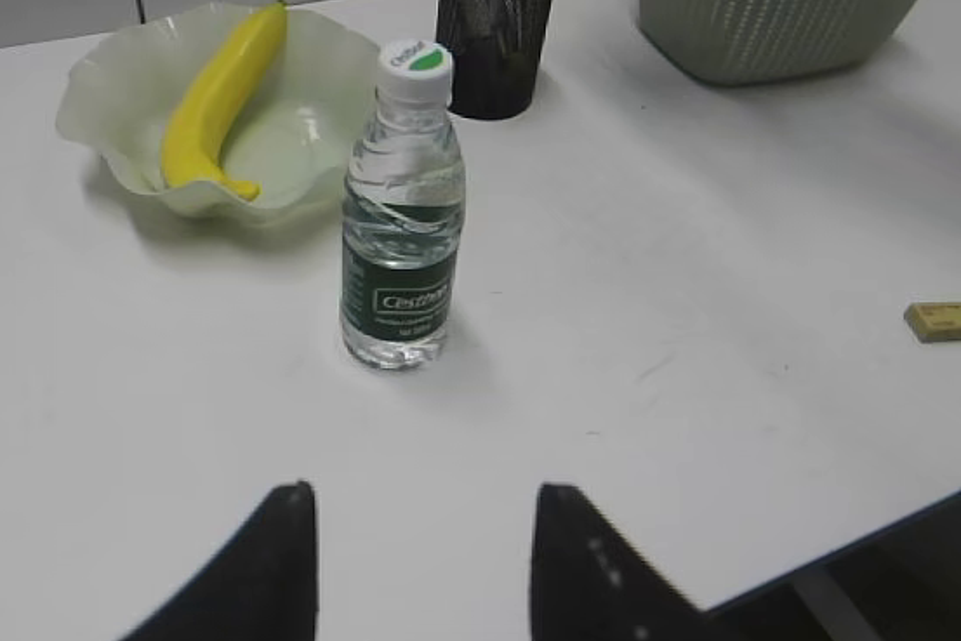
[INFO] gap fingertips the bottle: 26.5 centimetres
